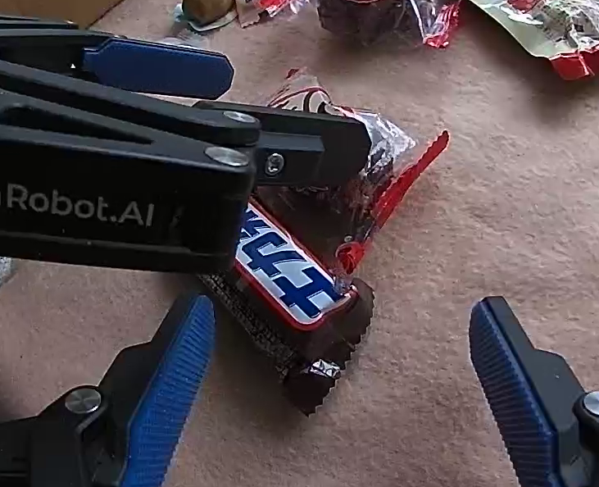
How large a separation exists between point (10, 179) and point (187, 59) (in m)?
0.12

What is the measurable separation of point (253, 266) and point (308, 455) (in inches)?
2.15

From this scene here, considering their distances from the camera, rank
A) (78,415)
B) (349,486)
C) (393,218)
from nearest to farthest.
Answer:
(78,415) → (349,486) → (393,218)

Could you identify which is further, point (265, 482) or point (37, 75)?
point (265, 482)

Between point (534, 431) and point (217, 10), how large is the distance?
9.57 inches

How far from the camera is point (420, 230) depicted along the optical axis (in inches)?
6.09

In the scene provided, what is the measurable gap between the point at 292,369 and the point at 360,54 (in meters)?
0.14

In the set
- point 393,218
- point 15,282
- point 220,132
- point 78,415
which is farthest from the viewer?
point 15,282

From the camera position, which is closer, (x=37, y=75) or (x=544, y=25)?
(x=37, y=75)

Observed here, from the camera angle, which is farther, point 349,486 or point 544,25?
point 544,25

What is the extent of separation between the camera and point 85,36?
0.473 feet

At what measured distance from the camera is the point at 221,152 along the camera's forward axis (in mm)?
82

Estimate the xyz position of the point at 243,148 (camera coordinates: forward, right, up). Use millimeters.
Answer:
(100, -11, 19)

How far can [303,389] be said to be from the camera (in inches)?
5.08

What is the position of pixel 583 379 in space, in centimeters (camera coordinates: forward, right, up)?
(11.8, 7.5, -3.9)

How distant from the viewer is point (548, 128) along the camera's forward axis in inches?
6.37

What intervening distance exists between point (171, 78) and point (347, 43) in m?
0.09

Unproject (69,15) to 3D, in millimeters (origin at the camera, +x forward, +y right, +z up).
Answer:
(263, -144, 134)

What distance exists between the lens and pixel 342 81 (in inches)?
7.82

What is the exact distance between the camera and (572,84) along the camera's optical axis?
0.556ft

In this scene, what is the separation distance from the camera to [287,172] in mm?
119

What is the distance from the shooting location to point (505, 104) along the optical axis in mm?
173

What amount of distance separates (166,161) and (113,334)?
0.358 feet
